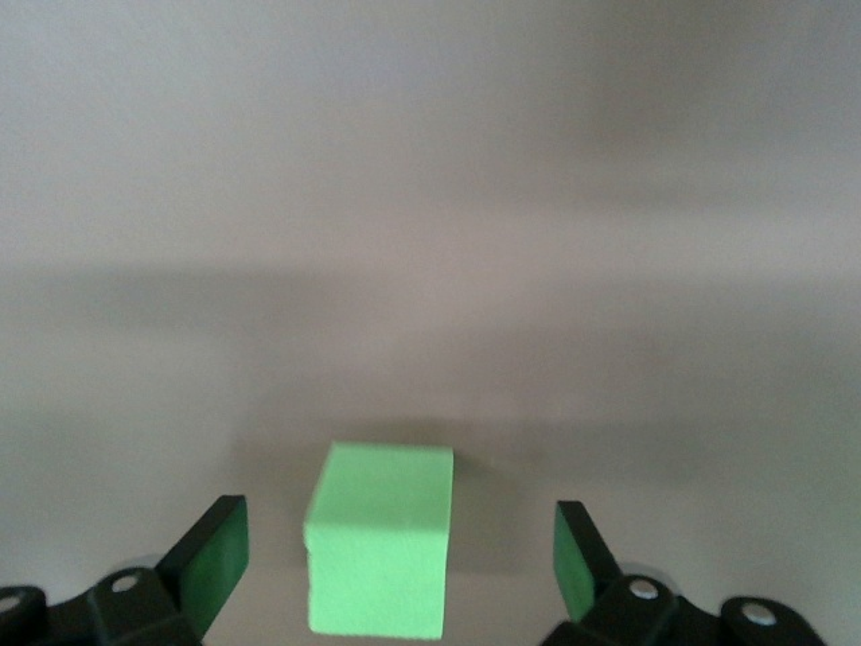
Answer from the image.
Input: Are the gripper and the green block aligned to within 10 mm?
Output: nope
